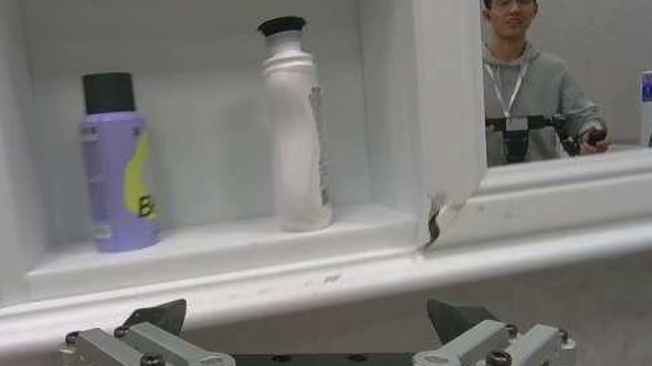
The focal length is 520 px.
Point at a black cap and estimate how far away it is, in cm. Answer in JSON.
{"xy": [108, 91], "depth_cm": 33.7}
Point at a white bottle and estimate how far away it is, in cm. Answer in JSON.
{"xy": [295, 92], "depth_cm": 34.2}
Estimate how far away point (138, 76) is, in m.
0.40
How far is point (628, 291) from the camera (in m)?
0.52
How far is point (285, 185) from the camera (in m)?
0.35
